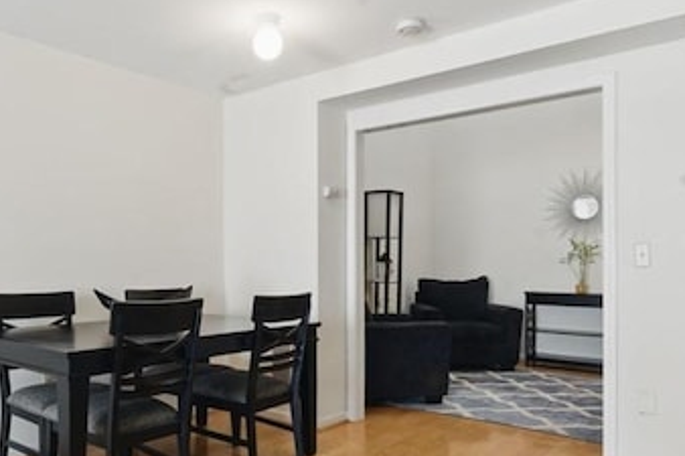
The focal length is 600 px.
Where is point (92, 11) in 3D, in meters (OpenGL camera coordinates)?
(-1.24, 1.07, -2.86)

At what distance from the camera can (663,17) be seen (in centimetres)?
280

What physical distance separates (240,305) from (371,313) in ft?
6.67

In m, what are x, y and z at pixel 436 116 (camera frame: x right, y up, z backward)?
(0.55, 0.67, -3.80)

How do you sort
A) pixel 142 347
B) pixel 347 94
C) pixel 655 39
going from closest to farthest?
1. pixel 142 347
2. pixel 655 39
3. pixel 347 94

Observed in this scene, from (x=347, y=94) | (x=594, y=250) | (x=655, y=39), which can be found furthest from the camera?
(x=594, y=250)

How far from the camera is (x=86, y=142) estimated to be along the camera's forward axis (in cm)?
342

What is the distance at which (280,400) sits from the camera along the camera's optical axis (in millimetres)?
3005

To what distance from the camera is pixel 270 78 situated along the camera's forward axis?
4018 mm

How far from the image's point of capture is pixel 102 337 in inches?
97.9

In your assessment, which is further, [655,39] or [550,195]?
[550,195]

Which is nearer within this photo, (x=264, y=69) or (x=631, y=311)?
(x=631, y=311)

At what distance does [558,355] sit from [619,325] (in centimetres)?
344

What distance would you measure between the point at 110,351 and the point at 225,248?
216 centimetres

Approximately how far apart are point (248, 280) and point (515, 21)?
2.31m

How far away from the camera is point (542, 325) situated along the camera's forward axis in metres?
6.58

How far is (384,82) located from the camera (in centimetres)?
363

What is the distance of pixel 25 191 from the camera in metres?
3.08

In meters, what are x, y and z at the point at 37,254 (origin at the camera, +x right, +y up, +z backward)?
(-1.71, -0.15, -3.13)

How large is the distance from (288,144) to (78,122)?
137cm

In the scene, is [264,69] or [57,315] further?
[264,69]

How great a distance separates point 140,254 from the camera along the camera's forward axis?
12.2ft

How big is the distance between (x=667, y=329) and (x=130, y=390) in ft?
8.14
